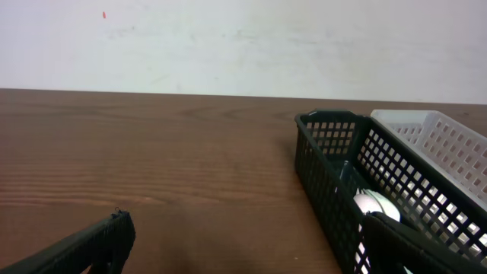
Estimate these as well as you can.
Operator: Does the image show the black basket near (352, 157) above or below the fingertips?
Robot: In the image, the black basket near (352, 157) is above the fingertips.
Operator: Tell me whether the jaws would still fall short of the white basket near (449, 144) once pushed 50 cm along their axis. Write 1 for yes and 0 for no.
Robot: 0
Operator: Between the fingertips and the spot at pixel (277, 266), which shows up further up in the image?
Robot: In the image, the fingertips appear further up.
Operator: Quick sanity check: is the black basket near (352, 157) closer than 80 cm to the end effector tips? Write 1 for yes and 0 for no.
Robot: 1
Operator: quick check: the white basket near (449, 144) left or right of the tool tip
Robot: The answer is right.
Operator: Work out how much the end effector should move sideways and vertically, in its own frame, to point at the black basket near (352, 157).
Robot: Move 17.5 cm right and 13.4 cm down.
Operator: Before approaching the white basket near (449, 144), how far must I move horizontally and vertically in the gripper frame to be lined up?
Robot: It's 31.2 cm right and 10.3 cm down.
